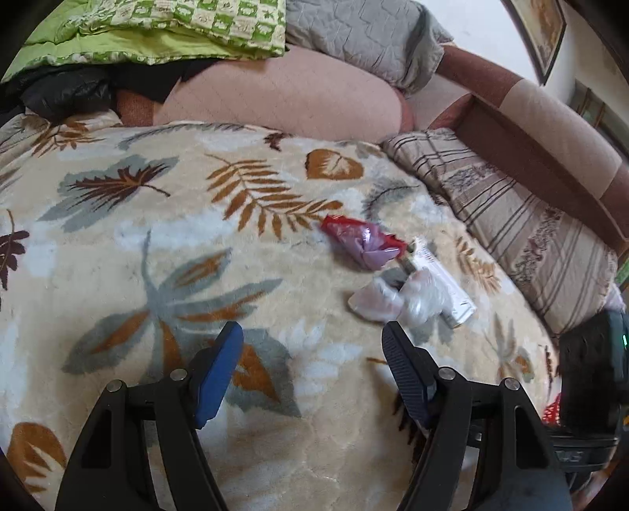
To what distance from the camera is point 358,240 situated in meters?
0.229

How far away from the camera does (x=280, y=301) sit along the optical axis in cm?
17.9

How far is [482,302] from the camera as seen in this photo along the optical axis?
289mm

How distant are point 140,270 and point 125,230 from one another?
4.5 cm

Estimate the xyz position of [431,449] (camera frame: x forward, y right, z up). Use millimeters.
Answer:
(43, 31, -49)

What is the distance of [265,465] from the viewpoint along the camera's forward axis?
97mm

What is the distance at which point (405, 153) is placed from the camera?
53.8cm

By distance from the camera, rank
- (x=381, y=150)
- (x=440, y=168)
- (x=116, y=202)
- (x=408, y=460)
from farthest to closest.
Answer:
(x=381, y=150)
(x=440, y=168)
(x=116, y=202)
(x=408, y=460)

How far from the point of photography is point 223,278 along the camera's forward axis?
17.1cm

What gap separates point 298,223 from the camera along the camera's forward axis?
0.803 feet

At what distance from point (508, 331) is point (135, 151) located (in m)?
0.588

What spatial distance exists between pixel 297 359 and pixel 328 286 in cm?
7.4

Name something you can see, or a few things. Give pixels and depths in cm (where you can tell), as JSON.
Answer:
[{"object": "flat white box", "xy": [444, 283]}, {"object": "striped cushion", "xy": [511, 228], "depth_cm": 42.2}, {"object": "crumpled clear plastic bag", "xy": [397, 298]}, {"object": "green quilt", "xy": [157, 31]}, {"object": "leaf-patterned blanket", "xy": [157, 244], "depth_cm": 15.9}]

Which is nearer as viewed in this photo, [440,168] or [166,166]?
[166,166]

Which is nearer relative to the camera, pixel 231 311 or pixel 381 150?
pixel 231 311

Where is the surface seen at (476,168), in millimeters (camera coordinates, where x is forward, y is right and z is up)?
(539, 467, 268)

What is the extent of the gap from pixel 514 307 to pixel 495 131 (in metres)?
0.609

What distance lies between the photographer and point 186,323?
13.6 cm
